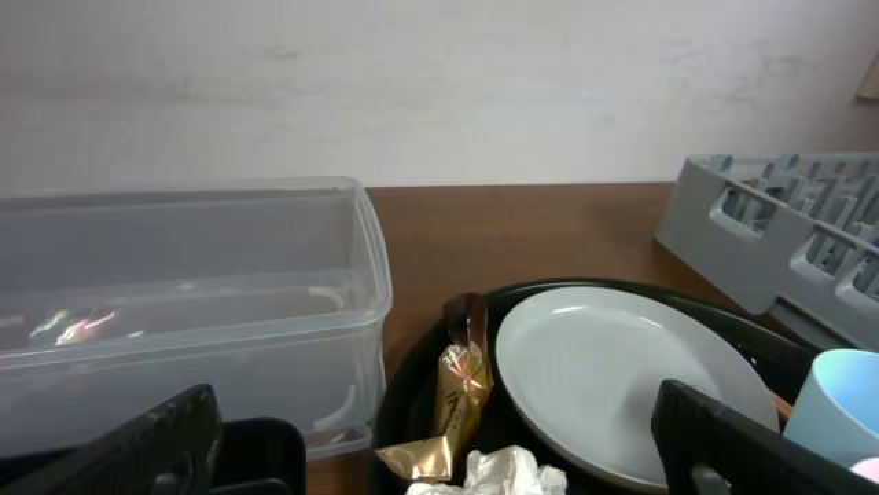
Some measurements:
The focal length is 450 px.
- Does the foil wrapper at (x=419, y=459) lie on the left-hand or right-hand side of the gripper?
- left
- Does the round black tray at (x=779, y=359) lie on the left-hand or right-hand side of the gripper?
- right
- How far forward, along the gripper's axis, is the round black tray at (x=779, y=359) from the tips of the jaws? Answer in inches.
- approx. 8.4 in
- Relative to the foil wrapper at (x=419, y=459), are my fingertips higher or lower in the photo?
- higher
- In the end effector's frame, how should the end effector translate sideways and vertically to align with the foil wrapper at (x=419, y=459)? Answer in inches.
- left 0.4 in / down 5.2 in
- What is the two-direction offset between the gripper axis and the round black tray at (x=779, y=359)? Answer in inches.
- right 10.9 in / down 6.6 in
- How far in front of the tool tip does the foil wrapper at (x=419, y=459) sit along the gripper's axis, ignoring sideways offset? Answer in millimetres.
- approx. 92 mm
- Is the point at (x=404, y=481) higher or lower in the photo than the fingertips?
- lower
